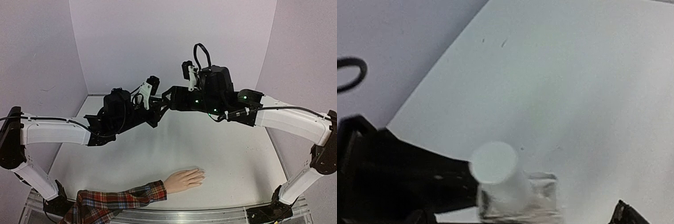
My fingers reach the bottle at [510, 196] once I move 0.7cm to the left, 0.1cm up and 1.0cm forward.
